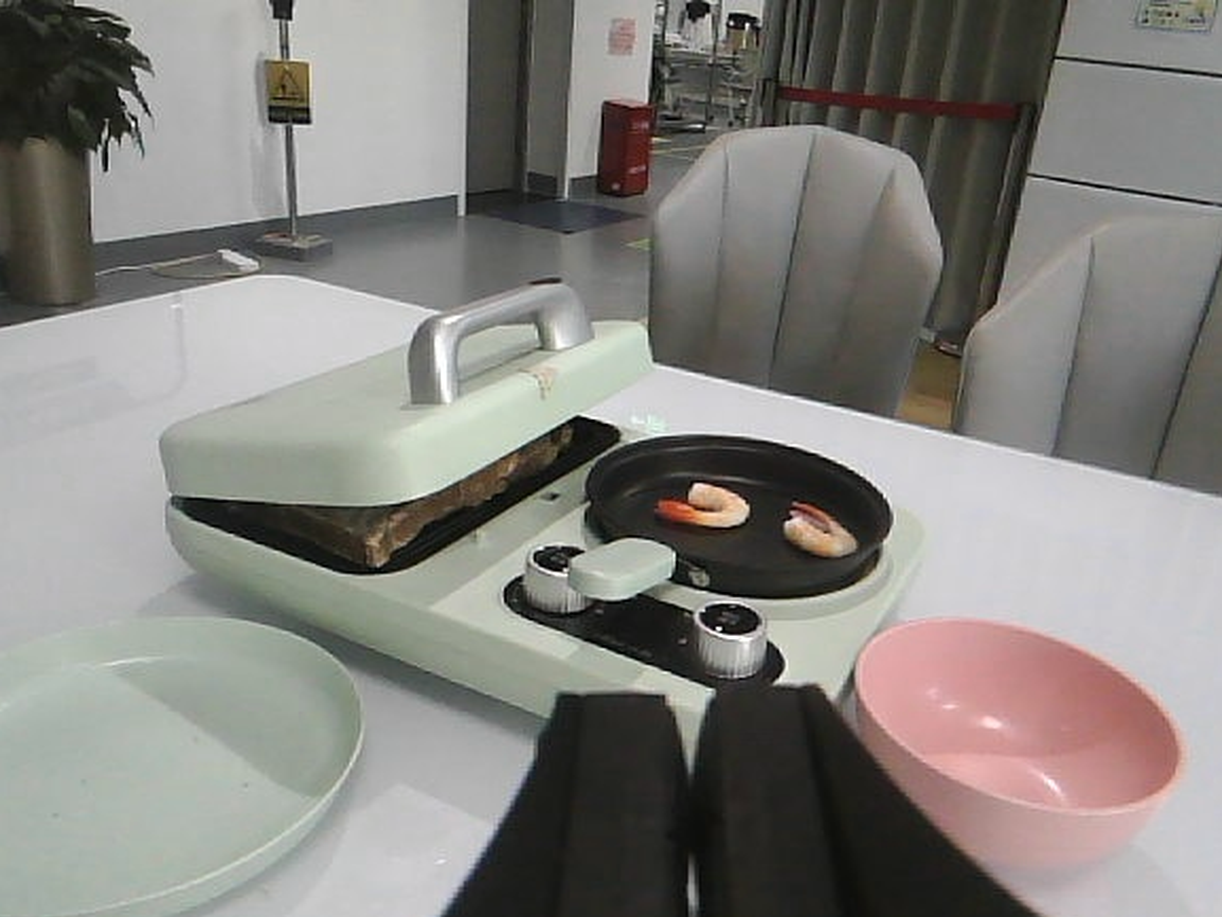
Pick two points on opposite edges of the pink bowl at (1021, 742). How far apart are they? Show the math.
True size: about 13.2 cm
Edges: (906, 623), (1125, 842)
Apparent size = sqrt((1125 - 906)^2 + (842 - 623)^2) = 310 px
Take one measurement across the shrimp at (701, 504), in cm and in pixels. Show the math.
True size: about 5.2 cm
Edges: (663, 498), (749, 512)
Apparent size = sqrt((749 - 663)^2 + (512 - 498)^2) = 87 px
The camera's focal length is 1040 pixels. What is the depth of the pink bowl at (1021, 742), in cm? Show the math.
Depth = focal length * true size / apparent size = 1040 * 13.2 / 310 = 44.3 cm
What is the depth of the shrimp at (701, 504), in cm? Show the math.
Depth = focal length * true size / apparent size = 1040 * 5.2 / 87 = 62.2 cm
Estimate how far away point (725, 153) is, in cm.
179.0
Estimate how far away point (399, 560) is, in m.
0.492
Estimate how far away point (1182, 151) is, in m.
2.859
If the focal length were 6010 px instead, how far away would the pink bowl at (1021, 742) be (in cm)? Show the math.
Depth = focal length * true size / apparent size = 6010 * 13.2 / 310 = 255.9 cm
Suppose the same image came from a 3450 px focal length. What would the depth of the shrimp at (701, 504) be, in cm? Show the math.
Depth = focal length * true size / apparent size = 3450 * 5.2 / 87 = 206.2 cm
